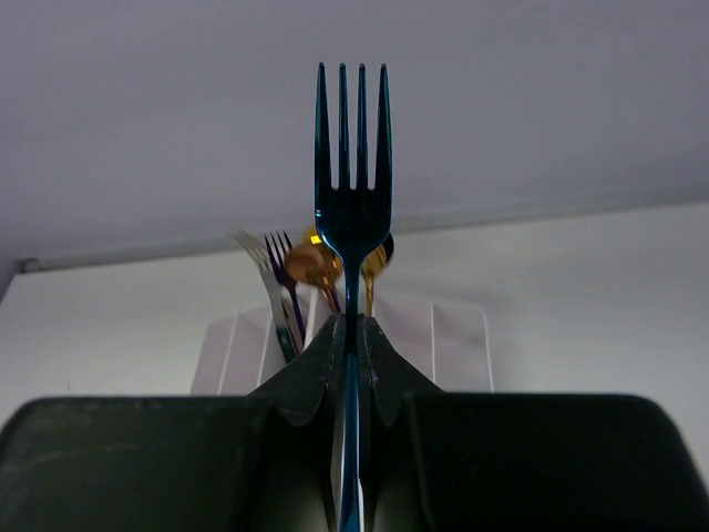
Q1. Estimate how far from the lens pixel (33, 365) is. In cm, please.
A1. roughly 60.3 centimetres

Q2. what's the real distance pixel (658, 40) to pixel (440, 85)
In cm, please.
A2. roughly 17.9 centimetres

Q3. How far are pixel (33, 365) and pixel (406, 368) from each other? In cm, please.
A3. roughly 69.2 centimetres

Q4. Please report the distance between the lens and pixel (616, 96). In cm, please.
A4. roughly 40.4 centimetres

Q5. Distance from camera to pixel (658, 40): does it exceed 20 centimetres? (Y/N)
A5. Y

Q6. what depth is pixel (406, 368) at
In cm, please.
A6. roughly 9.5 centimetres

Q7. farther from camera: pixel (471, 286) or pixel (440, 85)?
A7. pixel (471, 286)

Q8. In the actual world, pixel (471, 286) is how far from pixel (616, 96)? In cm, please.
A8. roughly 23.7 centimetres

